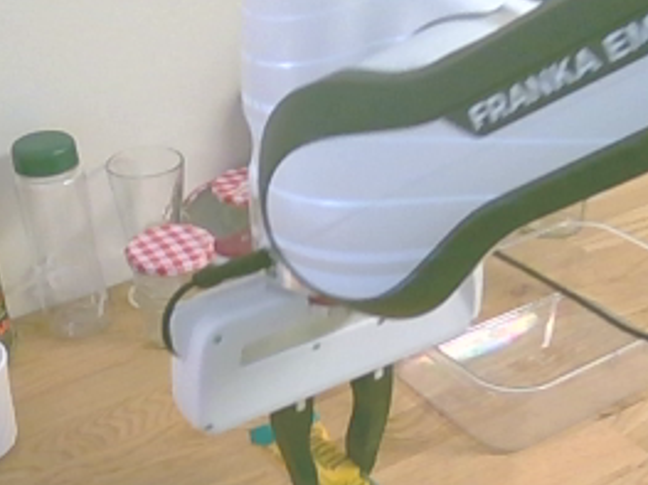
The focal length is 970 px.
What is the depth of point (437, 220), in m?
0.344
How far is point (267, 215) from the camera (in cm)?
38.5
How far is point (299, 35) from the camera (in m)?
0.437
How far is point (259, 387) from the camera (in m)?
0.547
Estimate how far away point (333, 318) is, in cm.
53.5
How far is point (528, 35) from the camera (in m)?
0.305
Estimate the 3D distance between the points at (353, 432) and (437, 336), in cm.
8.5
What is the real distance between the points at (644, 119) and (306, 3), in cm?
18.6
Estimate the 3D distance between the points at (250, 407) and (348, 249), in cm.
20.2
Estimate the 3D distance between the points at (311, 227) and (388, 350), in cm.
22.7
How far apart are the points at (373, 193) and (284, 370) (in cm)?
21.1
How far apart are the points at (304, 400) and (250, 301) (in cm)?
7.5
